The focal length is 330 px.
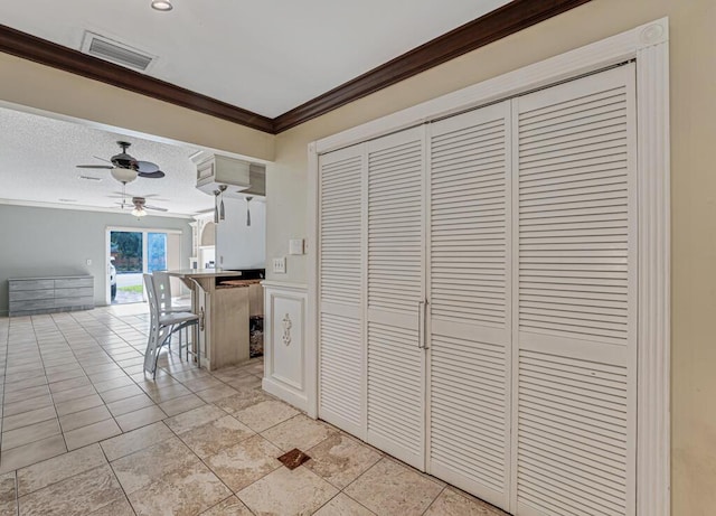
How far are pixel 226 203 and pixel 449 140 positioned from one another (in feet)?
17.0

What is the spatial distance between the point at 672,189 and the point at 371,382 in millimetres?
1844

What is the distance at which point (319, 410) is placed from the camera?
262 cm

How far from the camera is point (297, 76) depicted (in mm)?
2287

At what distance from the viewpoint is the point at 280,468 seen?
2.03m

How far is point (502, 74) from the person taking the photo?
1663 millimetres

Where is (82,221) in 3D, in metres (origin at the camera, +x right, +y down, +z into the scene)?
(-6.93, -0.93, 8.35)

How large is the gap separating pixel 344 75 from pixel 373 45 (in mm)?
382

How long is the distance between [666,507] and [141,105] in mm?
3479

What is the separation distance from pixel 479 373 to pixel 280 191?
219 centimetres

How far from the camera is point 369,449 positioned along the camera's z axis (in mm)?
2211

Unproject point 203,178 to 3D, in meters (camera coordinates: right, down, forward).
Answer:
(-1.73, -0.89, 3.71)

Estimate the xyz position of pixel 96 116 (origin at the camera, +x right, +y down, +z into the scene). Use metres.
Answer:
(-1.66, -0.90, 2.11)

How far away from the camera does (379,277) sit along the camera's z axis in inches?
86.7

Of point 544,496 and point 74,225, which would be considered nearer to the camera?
point 544,496

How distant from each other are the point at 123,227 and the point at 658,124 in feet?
35.3

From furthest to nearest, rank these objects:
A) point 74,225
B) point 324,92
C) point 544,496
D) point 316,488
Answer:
point 74,225, point 324,92, point 316,488, point 544,496

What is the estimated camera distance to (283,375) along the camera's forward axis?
9.75ft

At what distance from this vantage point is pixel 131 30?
1.80m

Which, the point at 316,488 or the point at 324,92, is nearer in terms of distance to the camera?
the point at 316,488

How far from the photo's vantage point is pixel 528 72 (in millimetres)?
1552

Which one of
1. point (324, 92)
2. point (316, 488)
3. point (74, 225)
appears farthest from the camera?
point (74, 225)

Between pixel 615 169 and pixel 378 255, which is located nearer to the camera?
pixel 615 169
